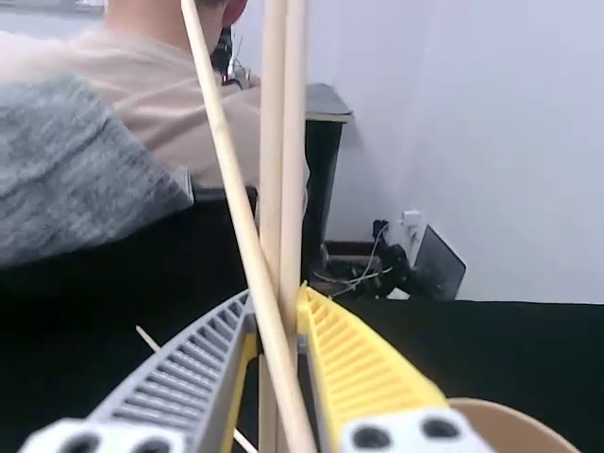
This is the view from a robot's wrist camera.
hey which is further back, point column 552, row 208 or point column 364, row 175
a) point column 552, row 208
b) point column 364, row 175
b
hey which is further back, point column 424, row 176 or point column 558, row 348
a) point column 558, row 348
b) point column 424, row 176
b
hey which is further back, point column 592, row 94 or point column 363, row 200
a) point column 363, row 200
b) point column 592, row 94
a
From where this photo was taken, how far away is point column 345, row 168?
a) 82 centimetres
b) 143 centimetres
b
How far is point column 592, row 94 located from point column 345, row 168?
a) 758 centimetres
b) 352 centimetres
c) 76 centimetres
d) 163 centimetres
c
